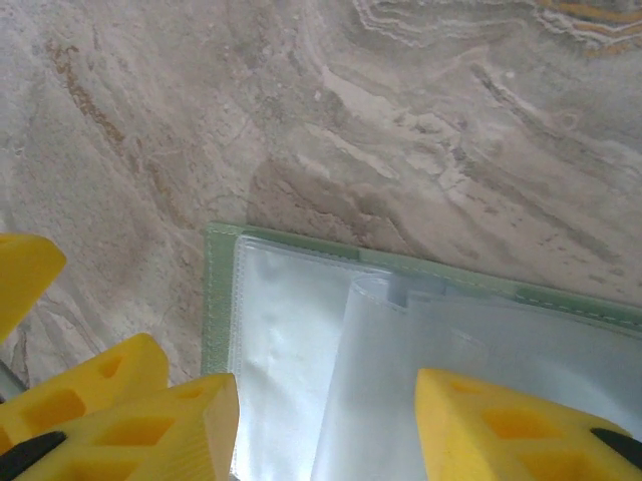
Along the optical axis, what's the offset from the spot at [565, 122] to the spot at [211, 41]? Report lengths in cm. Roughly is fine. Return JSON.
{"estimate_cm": 5}
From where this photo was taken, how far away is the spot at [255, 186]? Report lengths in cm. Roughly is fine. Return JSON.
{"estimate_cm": 14}
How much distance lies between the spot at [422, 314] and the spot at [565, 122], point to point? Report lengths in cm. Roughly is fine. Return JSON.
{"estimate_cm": 6}
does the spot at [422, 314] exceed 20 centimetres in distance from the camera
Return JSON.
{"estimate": false}
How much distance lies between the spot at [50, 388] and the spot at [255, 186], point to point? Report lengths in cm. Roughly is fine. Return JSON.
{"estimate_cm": 8}
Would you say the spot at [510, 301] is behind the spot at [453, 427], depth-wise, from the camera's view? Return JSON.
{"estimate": true}
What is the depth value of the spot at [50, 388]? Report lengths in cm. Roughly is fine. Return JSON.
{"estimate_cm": 9}
